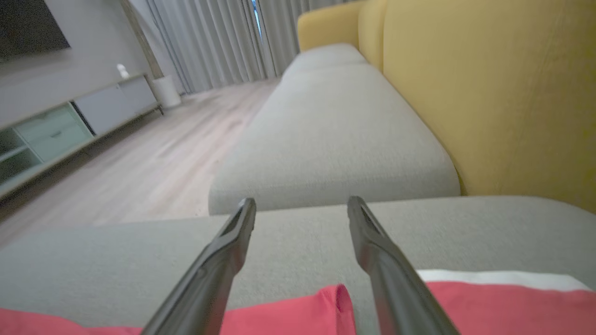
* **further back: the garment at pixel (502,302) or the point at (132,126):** point at (132,126)
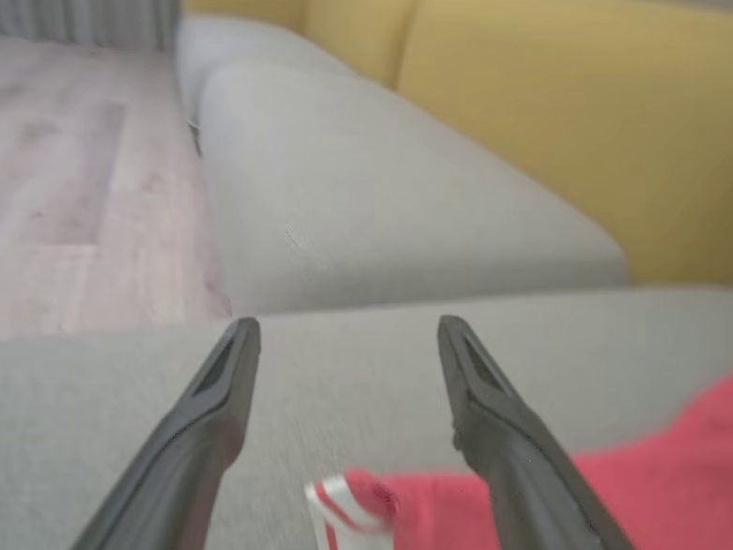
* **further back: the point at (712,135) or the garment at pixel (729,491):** point at (712,135)
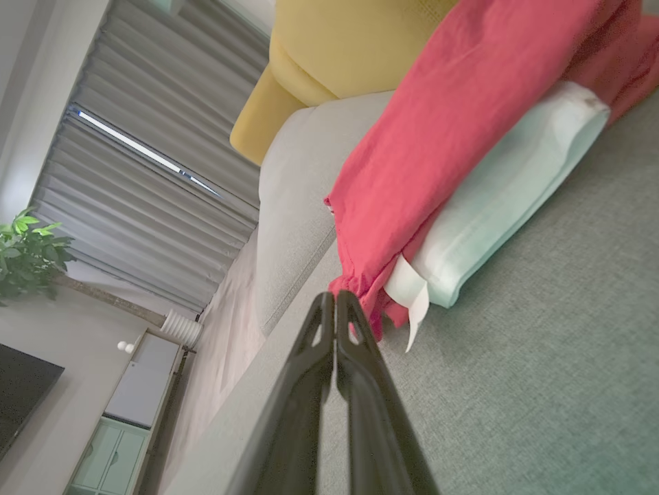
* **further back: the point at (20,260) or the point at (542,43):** point at (20,260)
